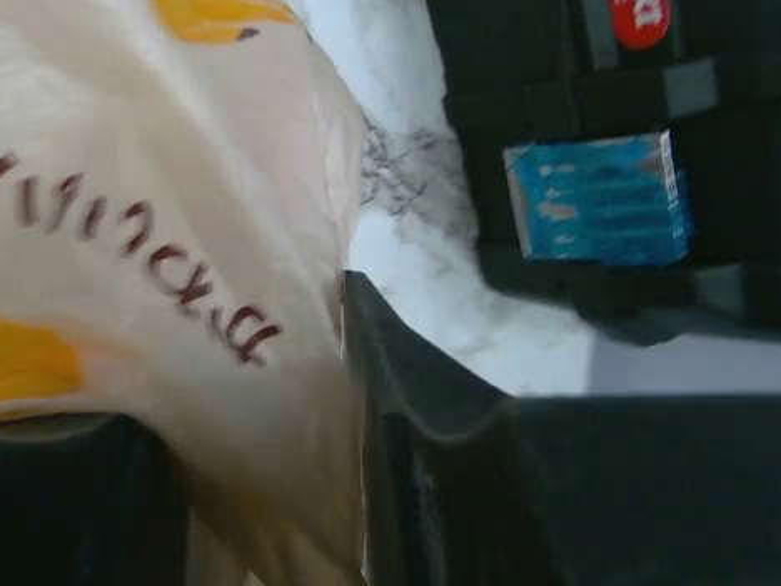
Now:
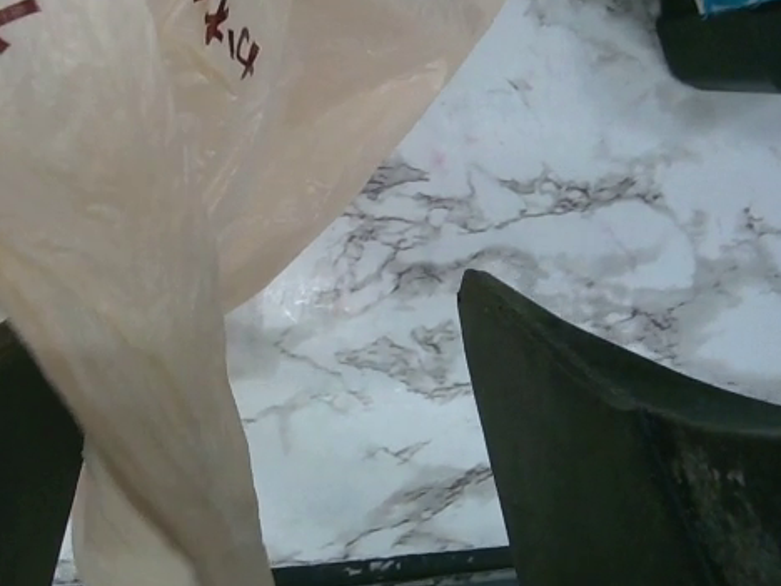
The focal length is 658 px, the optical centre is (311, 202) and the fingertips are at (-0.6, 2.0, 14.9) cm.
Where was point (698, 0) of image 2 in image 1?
[523, 246]
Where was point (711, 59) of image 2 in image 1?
[521, 281]
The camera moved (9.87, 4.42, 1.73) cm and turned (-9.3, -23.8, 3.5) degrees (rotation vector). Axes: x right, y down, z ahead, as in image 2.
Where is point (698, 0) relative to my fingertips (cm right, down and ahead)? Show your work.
In image 1: (523, 246)
Lens distortion: small
Without the rotation = (523, 246) rotated by (9.3, 23.8, -3.5) degrees = (898, 108)
Parallax in x = 898 - 698 = 200 px
Pixels from centre = 898 - 311 = 587 px
Depth = (focal length · move right - pixels from centre · move ahead) / parallax = (658 · 9.87 - 587 · 1.73) / 200 = (6494.46 - 1015.51) / 200 = 5478.95 / 200 = 27.4 cm
Right of the camera ≈ 16.4 cm
Down from the camera ≈ -8.5 cm
From the fingertips = (right, down, depth) - fingertips = (16.4, -8.5, 27.4) - (-0.6, 2.0, 14.9) = (17.0, -10.5, 12.5) cm
Between the fingers? no
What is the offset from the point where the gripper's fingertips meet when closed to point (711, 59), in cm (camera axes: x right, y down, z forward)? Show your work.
In image 1: (521, 281)
Lens distortion: small
Without the rotation = (521, 281) rotated by (9.3, 23.8, -3.5) degrees = (893, 153)
Parallax in x = 893 - 711 = 182 px
Pixels from centre = 893 - 311 = 582 px
Depth = (focal length · move right - pixels from centre · move ahead) / parallax = (658 · 9.87 - 582 · 1.73) / 182 = (6494.46 - 1006.86) / 182 = 5487.6 / 182 = 30.2 cm
Right of the camera ≈ 18.7 cm
Down from the camera ≈ -6.6 cm
From the fingertips = (right, down, depth) - fingertips = (18.7, -6.6, 30.2) - (-0.6, 2.0, 14.9) = (19.3, -8.6, 15.3) cm
Between the fingers? no
